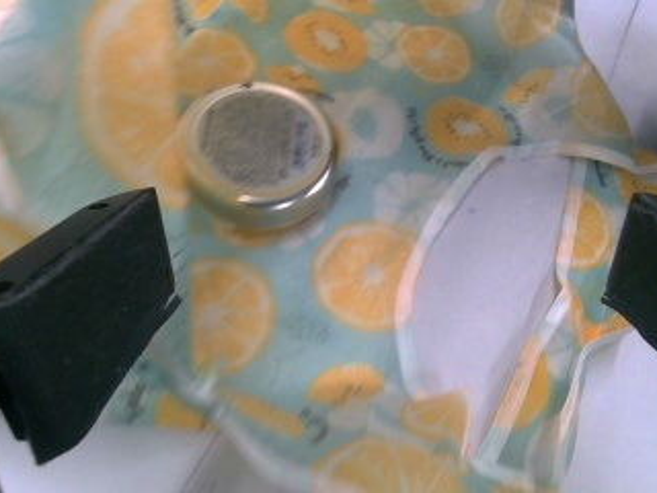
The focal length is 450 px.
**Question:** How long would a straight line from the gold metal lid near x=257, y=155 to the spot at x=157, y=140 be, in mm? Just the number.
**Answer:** 48

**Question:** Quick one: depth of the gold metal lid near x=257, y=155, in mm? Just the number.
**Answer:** 190

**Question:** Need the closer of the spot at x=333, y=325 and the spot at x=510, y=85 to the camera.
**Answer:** spot at x=333, y=325

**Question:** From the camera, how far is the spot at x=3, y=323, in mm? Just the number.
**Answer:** 52

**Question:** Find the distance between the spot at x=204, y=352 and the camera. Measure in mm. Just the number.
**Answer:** 174

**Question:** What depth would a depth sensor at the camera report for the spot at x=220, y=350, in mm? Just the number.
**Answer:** 175

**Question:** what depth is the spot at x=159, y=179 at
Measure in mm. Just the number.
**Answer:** 194

